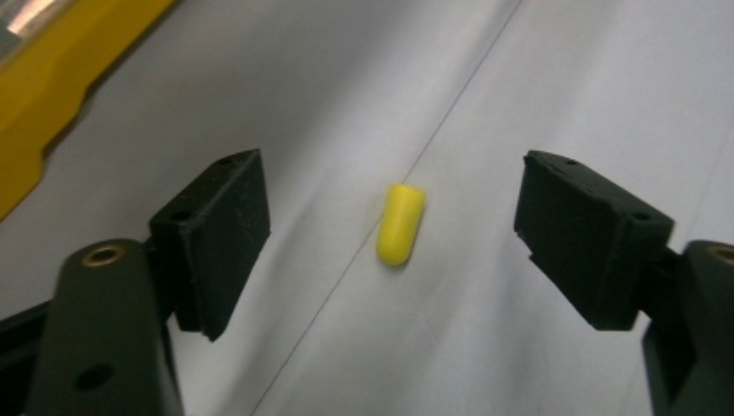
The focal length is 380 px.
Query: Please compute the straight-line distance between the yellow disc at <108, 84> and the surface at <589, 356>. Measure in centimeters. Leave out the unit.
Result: not in frame
